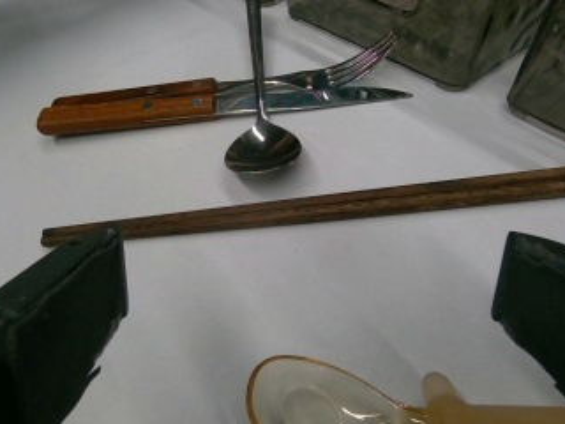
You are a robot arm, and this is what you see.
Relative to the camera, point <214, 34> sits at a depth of 28.0 centimeters.
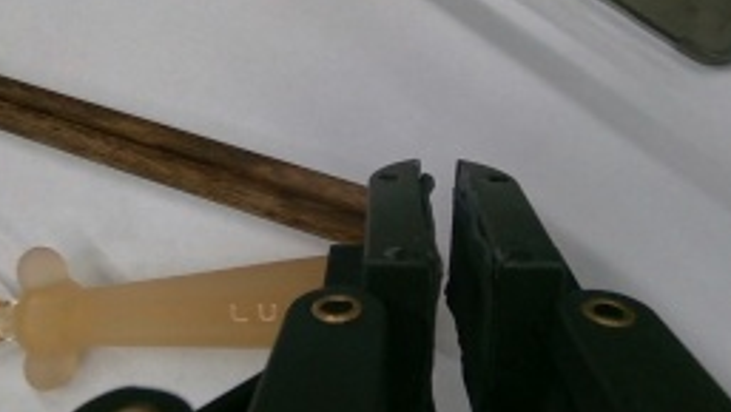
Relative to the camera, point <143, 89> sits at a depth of 14.8 centimeters.
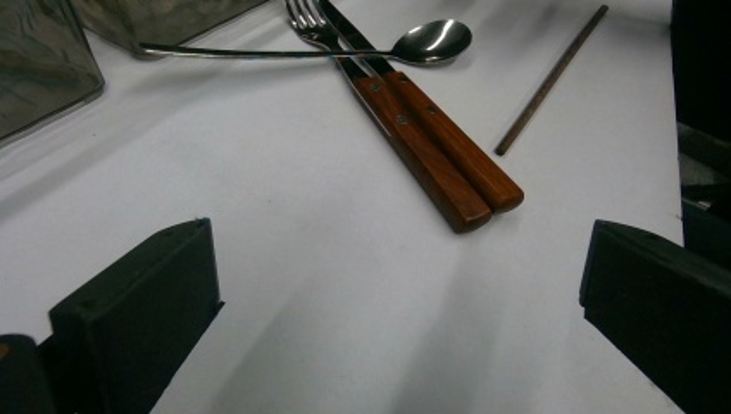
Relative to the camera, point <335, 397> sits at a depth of 11.0 centimeters.
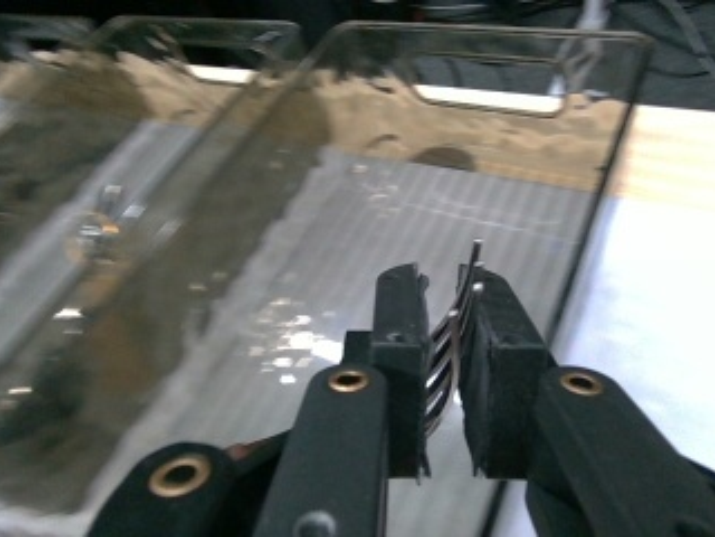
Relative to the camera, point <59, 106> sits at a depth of 32.2 centimeters.
